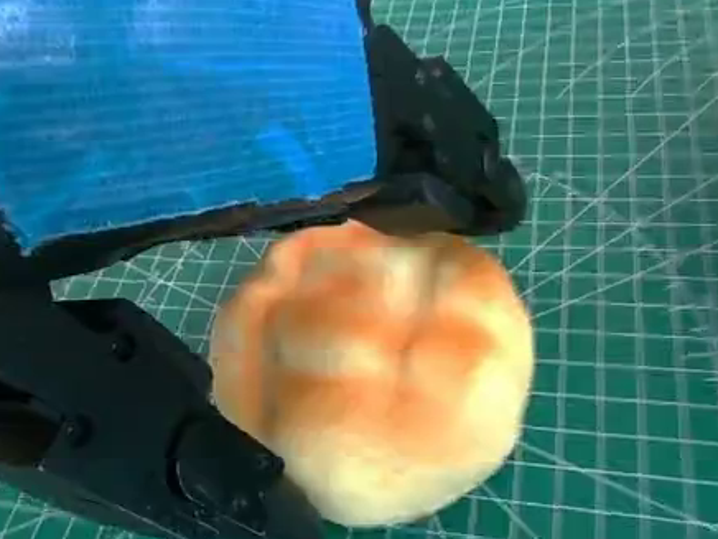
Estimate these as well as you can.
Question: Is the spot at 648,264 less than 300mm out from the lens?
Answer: yes

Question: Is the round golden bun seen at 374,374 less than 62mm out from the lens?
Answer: no

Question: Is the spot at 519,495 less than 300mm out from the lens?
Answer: yes

